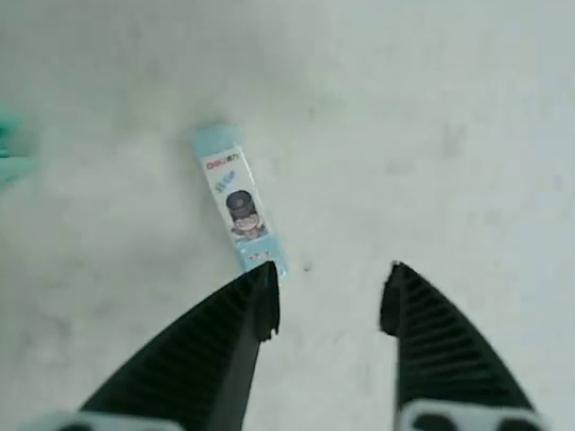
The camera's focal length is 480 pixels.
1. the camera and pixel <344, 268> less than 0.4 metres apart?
yes
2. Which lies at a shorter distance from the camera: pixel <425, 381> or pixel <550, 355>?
pixel <425, 381>
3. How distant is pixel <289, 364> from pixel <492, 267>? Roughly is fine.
0.09 metres
